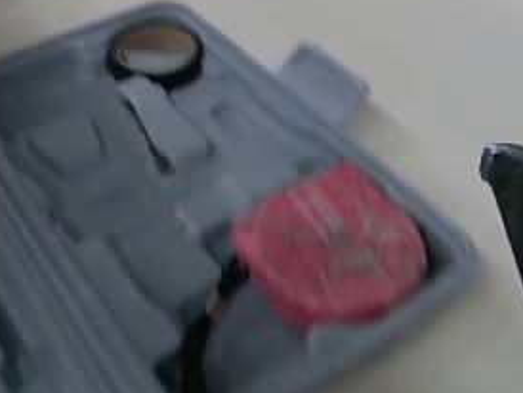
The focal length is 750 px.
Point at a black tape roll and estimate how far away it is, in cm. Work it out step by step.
Location: (157, 50)
Opposite edges: (108, 42), (202, 61)
Size in the image = √((202 - 108)² + (61 - 42)²) = 96 px
Actual size ≈ 4.6 cm
Distance from the camera = focal length × actual size / size in the image = 750 × 4.6 / 96 = 35.9 cm
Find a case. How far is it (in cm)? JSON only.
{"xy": [98, 241], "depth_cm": 25.2}
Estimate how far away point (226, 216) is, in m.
0.264
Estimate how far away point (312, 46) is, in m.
0.317
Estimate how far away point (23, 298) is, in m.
0.234
